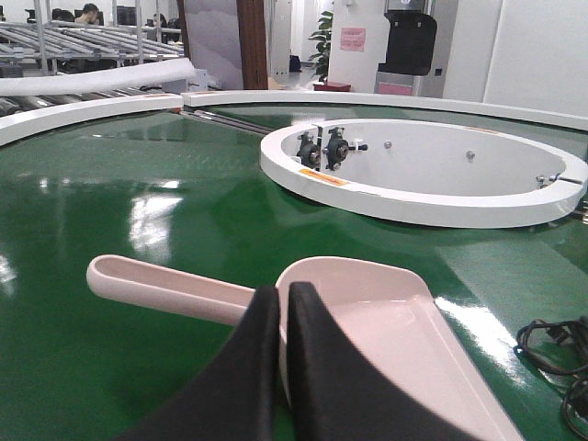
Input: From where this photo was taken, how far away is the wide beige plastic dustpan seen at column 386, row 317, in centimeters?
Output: 40.8 centimeters
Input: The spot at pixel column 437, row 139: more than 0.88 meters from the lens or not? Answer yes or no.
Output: Yes
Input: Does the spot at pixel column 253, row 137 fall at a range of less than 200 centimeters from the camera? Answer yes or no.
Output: Yes
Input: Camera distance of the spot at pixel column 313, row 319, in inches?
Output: 3.9 inches
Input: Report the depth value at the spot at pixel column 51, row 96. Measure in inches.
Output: 62.7 inches
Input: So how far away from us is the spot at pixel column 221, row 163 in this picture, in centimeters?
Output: 84.6 centimeters
